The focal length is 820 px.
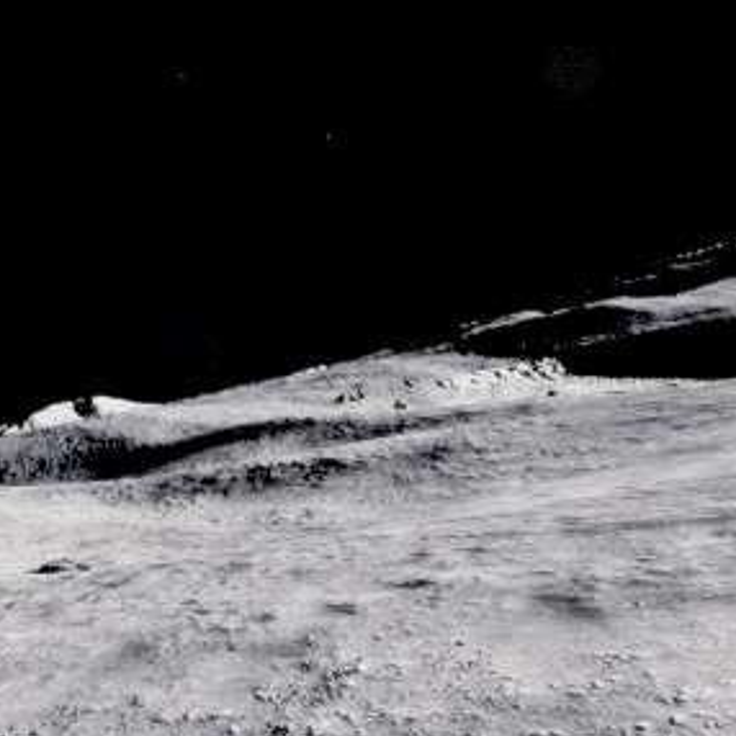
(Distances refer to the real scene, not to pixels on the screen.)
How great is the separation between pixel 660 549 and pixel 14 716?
6.22 metres

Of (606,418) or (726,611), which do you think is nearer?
(726,611)

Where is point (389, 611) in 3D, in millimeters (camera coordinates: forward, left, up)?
(8441, -242, -2185)

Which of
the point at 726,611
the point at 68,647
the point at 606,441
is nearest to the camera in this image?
the point at 726,611

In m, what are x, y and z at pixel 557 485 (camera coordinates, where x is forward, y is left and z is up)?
(34.23, -7.65, -4.36)

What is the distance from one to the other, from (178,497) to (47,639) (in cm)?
5674

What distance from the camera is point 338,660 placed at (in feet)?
23.5

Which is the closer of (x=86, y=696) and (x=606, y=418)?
(x=86, y=696)

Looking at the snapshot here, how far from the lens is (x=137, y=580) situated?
15.5 metres

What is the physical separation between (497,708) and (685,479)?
44.2 feet

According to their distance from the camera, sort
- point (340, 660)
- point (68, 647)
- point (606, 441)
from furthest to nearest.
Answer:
point (606, 441) > point (68, 647) > point (340, 660)

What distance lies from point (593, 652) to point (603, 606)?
115cm

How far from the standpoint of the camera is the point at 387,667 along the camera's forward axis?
673 centimetres

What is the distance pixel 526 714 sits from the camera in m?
5.35

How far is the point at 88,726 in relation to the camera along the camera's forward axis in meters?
6.69

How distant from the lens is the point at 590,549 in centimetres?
1010

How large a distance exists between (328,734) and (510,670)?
1.33 meters

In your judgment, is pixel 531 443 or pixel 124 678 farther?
pixel 531 443

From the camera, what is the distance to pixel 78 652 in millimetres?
9087

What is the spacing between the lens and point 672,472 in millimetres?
23329

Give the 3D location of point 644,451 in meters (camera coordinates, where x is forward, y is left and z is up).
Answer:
(43.18, -14.23, -3.94)

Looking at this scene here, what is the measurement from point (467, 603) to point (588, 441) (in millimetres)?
47654

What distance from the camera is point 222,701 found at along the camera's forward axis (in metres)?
6.69
